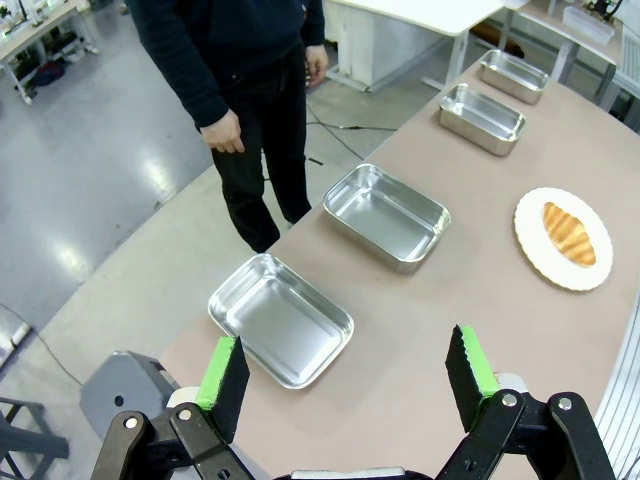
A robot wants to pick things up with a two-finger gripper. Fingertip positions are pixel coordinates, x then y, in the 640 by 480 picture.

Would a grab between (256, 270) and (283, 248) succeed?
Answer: No

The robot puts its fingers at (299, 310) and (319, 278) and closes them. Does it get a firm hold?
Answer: Yes

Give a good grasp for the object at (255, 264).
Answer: [[288, 296], [304, 272]]

